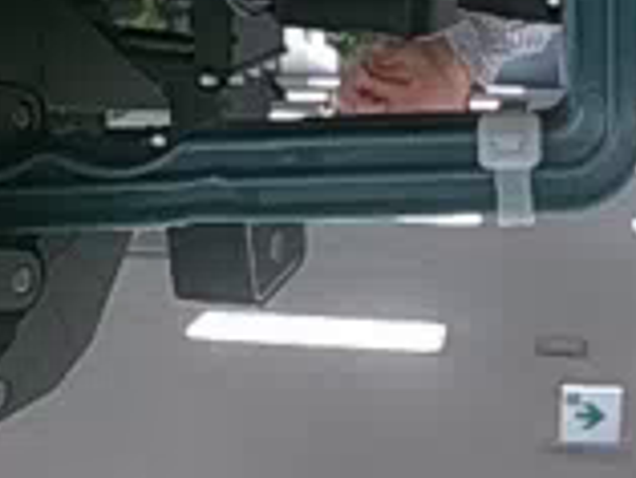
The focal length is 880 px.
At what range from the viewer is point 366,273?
13.637ft

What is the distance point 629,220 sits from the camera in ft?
12.70

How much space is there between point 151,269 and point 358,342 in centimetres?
116.1

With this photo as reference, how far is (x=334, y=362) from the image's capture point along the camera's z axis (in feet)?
12.31

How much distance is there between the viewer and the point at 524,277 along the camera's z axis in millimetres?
3941

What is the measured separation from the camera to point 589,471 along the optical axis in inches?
120.34

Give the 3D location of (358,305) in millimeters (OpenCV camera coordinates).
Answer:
(195, 293, 3985)

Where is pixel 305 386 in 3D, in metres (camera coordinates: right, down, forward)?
(-0.027, 0.585, 3.659)

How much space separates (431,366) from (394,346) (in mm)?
196

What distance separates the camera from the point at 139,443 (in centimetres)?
354.7

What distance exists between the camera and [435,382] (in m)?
3.54

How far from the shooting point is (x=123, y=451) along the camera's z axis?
3.54 m

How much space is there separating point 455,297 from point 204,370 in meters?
1.09

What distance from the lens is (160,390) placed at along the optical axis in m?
3.77

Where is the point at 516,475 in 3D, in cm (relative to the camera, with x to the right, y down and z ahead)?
(70.5, 84.3, 310.7)
